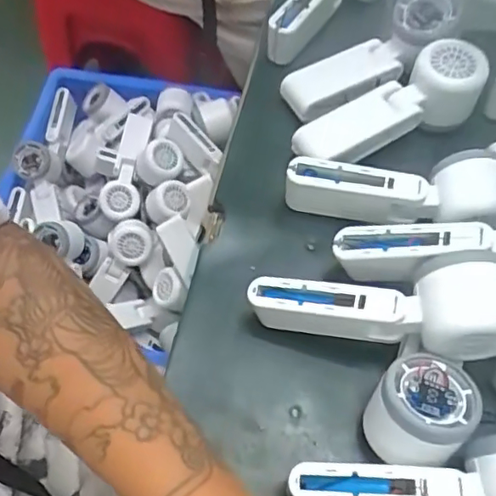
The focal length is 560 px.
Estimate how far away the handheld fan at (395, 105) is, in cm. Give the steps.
Edges: (301, 156), (474, 45)
True span ≈ 16.3 cm
Span in pixels = √((474 - 301)² + (156 - 45)²) = 206 px
Depth = focal length · true span / span in pixels = 560 · 16.3 / 206 = 44.3 cm
